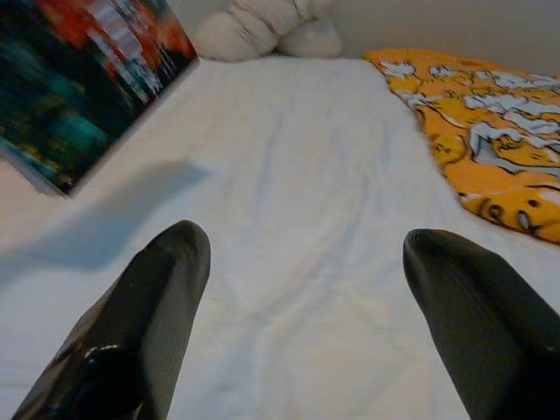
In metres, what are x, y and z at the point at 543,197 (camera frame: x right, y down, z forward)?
(0.299, -0.012, 0.402)

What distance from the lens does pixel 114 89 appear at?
29.4 centimetres

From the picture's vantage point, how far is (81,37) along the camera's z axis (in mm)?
272

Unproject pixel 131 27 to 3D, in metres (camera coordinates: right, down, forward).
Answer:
(-0.129, -0.156, 0.308)

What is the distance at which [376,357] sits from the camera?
0.256m

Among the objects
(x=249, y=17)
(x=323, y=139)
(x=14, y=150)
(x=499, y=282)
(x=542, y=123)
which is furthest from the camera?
(x=249, y=17)

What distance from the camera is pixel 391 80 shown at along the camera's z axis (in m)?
0.930

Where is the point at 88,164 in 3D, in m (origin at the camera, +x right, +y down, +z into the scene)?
(-0.148, -0.033, 0.275)

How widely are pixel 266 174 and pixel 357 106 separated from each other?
37.2 centimetres

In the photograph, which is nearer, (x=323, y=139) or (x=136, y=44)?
(x=136, y=44)

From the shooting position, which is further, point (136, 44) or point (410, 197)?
point (410, 197)

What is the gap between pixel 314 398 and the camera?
23.2cm

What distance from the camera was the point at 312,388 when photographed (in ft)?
0.772

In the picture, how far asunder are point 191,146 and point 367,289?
1.093 feet

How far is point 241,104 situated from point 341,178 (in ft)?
1.033

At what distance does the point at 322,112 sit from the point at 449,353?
25.70 inches

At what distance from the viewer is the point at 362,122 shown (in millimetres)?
663

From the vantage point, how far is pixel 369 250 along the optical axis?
0.351 meters

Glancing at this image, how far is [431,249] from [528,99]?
0.977 metres

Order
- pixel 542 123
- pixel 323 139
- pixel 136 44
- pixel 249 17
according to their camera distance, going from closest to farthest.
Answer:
pixel 136 44 < pixel 323 139 < pixel 542 123 < pixel 249 17

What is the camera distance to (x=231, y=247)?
0.336 meters

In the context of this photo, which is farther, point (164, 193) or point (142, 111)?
point (164, 193)

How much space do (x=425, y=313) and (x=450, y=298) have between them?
1.8cm
